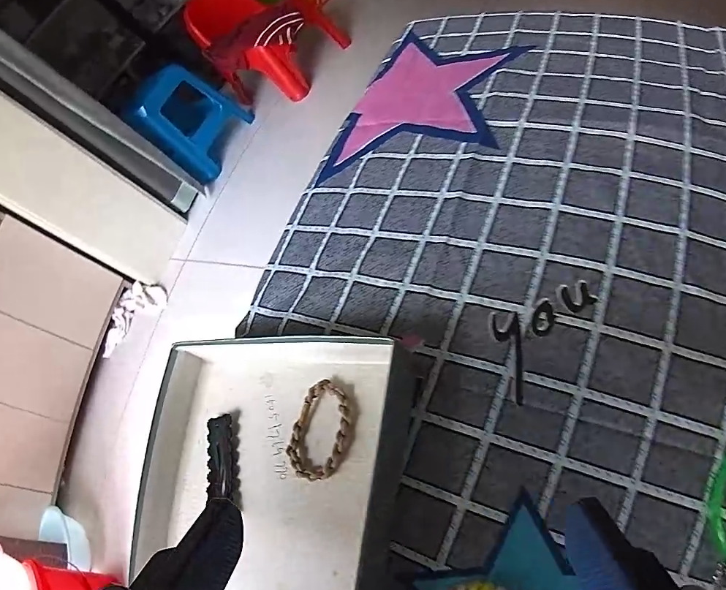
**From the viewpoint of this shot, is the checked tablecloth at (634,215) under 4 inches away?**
No.

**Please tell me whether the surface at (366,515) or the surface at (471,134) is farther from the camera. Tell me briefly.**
I think the surface at (471,134).

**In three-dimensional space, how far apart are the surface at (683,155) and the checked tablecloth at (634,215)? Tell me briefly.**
Roughly 2.8 inches.

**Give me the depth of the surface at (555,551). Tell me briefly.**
The camera is 7.4 inches from the surface at (555,551).

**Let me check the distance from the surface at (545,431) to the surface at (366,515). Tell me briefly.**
Close to 4.2 inches.

